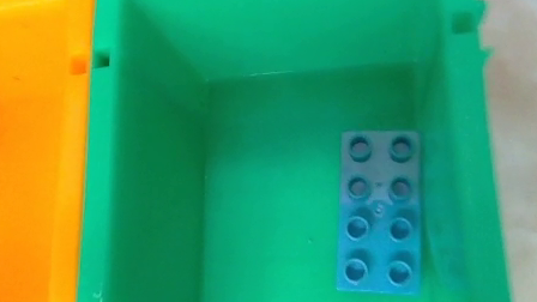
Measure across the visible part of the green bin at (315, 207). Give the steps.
True size: about 11.9 cm
Endpoints: (83, 236), (496, 186)
Size in the image = sqrt((496 - 83)^2 + (236 - 186)^2) = 416 px
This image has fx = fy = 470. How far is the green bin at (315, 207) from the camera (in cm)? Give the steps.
Distance = focal length * true size / size in the image = 470 * 11.9 / 416 = 13.4 cm
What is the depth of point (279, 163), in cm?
21.4
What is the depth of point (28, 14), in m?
0.17
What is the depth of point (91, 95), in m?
0.15
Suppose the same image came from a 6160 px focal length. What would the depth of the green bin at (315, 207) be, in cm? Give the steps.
Distance = focal length * true size / size in the image = 6160 * 11.9 / 416 = 176.2 cm
